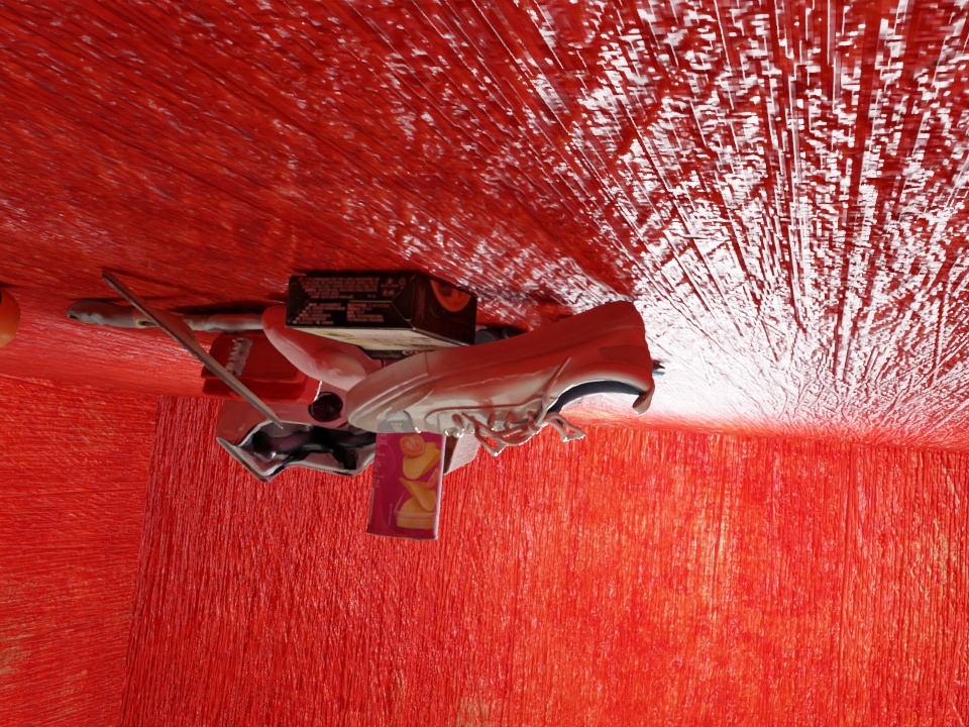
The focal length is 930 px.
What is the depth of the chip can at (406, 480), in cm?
89.8
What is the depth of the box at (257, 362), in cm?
96.1
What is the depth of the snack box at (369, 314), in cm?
73.1
